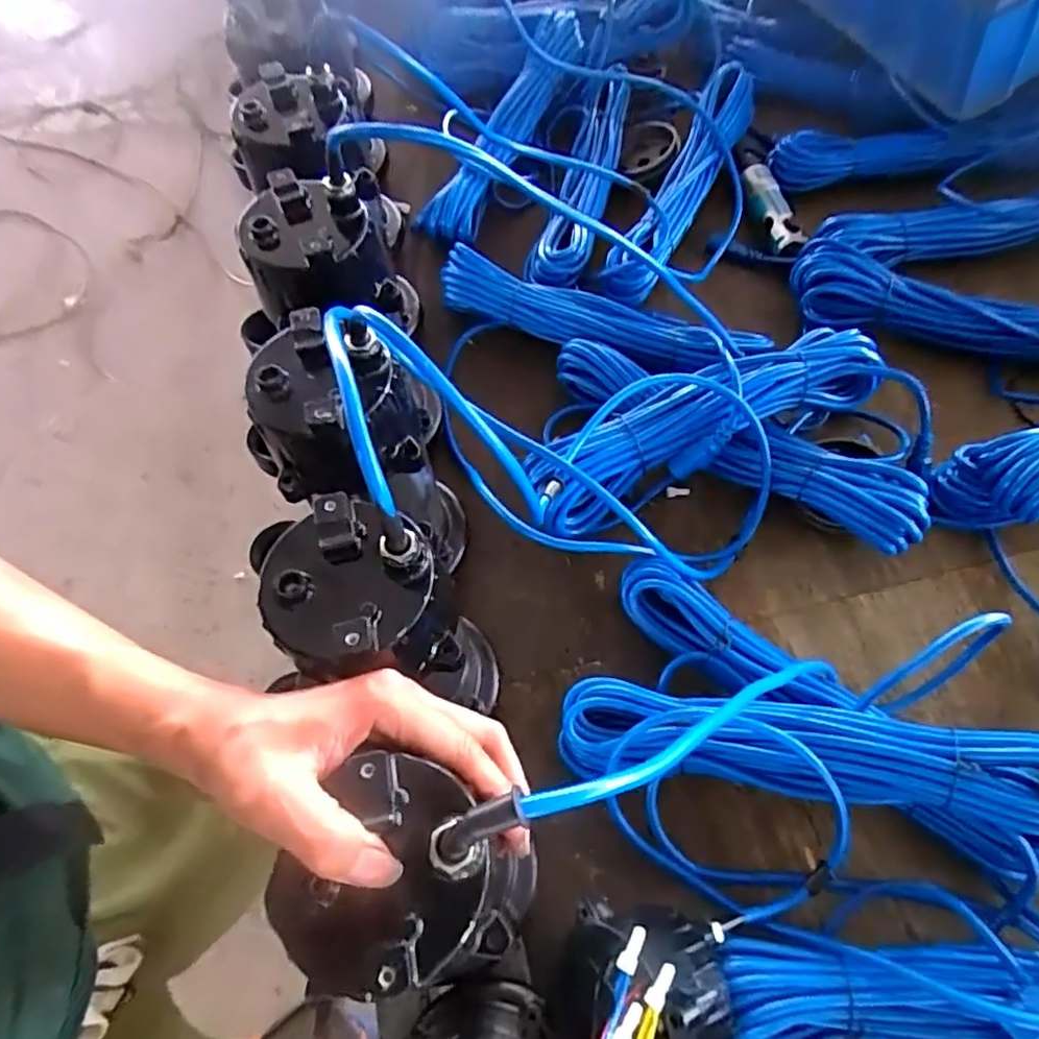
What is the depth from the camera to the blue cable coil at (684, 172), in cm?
72.8
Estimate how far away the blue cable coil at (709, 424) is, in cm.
57.8
